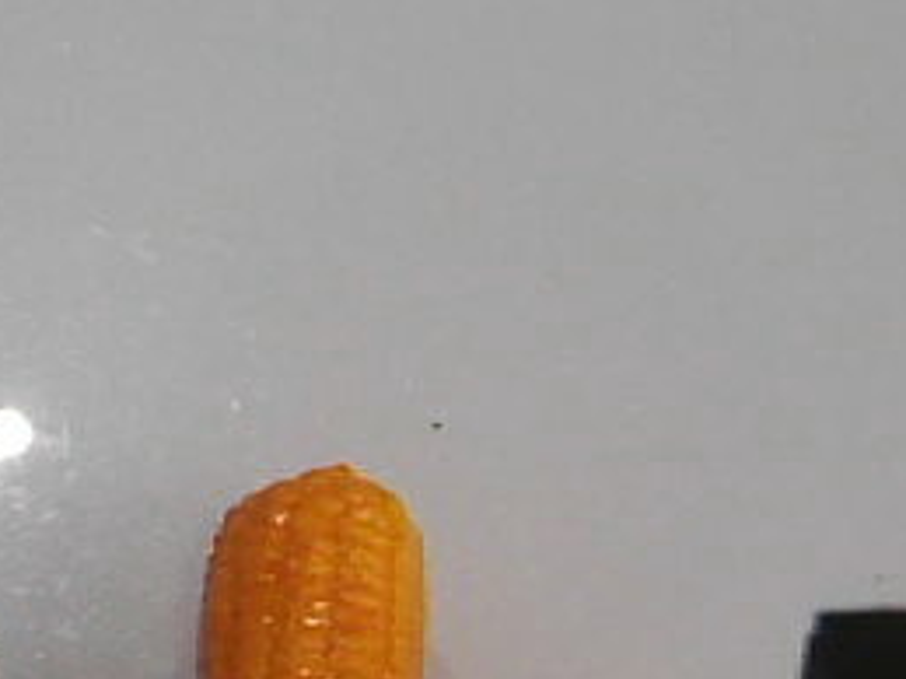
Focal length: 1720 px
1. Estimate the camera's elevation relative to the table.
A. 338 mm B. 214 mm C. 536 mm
A
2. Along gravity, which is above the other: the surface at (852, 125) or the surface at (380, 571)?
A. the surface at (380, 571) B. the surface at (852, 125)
A
